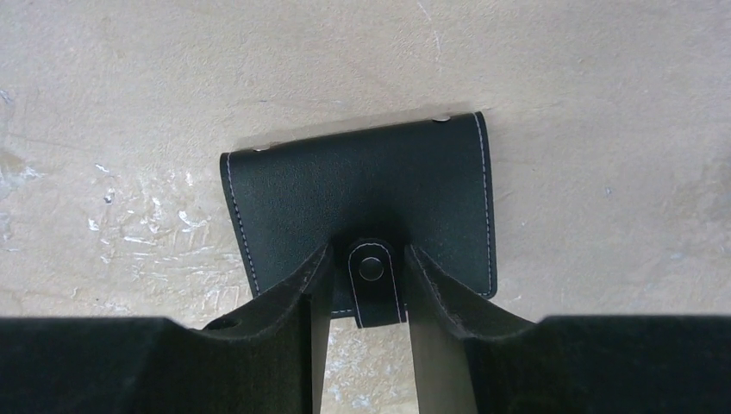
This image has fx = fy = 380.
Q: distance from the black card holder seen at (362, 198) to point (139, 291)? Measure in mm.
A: Around 112 mm.
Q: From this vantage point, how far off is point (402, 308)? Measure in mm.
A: 155 mm.
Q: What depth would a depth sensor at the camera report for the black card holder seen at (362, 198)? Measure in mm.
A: It's about 149 mm away.
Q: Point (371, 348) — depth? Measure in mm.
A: Point (371, 348) sits about 180 mm away.
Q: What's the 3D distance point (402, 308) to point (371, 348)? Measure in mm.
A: Roughly 39 mm.
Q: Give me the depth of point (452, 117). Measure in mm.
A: Looks like 149 mm.
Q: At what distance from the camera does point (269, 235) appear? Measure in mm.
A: I'd say 152 mm.
